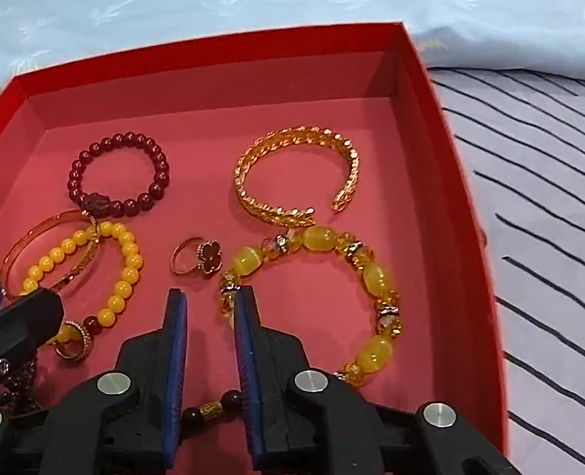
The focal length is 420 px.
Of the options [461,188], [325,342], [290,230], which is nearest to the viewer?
[461,188]

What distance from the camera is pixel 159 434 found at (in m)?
0.07

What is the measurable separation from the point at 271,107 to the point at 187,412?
0.16 meters

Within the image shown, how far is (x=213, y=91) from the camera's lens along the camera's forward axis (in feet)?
0.73

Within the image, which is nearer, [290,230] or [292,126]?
[290,230]

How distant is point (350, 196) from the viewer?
184 mm

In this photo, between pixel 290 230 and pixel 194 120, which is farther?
pixel 194 120

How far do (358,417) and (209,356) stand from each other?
9.1cm

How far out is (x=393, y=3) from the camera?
0.23 metres

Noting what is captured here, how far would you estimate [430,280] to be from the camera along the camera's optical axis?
15.8cm

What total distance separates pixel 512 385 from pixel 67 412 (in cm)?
14.2

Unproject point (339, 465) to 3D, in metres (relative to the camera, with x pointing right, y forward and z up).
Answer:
(0.009, 0.061, -0.037)

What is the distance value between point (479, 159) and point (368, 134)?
0.06 meters

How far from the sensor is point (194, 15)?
0.816ft

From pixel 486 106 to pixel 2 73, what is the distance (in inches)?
13.06

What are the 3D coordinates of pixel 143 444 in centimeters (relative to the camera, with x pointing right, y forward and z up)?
(-2.5, 6.5, -3.8)

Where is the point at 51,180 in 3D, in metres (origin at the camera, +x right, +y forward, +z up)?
(-0.142, 0.216, 0.033)

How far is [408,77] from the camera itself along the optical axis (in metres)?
0.18

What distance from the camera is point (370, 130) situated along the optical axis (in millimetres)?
210

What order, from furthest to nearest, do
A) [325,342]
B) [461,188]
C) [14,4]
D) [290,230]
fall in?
[14,4], [290,230], [325,342], [461,188]

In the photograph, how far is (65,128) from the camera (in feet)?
0.79

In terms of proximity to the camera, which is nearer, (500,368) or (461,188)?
(500,368)

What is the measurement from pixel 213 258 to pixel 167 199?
0.155 feet
